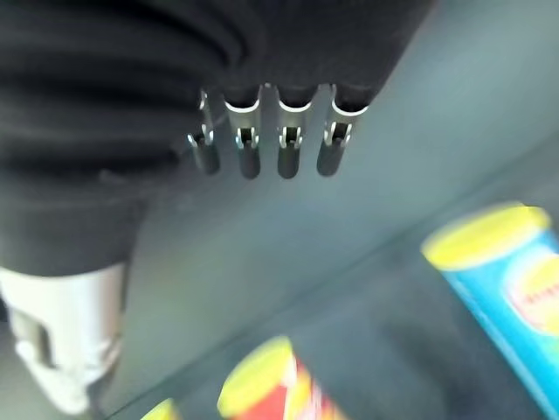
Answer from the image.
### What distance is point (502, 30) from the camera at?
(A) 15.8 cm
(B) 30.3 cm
(B) 30.3 cm

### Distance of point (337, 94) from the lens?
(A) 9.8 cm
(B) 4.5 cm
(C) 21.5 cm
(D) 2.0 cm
(A) 9.8 cm

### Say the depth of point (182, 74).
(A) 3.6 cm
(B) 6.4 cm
(B) 6.4 cm

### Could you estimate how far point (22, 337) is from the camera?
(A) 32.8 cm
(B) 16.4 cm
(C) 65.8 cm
(B) 16.4 cm

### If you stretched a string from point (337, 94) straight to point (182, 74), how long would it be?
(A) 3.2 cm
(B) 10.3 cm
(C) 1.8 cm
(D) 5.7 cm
(D) 5.7 cm

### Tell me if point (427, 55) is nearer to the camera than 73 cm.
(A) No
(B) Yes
(B) Yes

